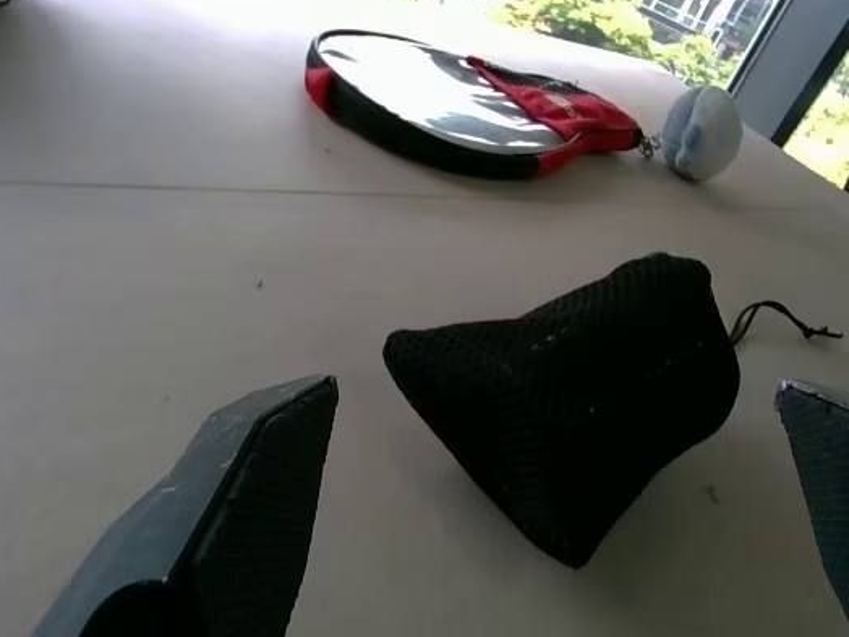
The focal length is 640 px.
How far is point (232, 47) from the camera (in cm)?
39.0
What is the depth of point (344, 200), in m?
0.288
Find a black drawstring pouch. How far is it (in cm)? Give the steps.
Pixel: (563, 404)
Edge pixels: (545, 305), (610, 526)
Apparent size = √((610 − 545)² + (526 − 305)²) = 230 px
True size ≈ 6.9 cm
Distance from the camera = focal length × true size / apparent size = 640 × 6.9 / 230 = 19.2 cm
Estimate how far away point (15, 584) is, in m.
0.123
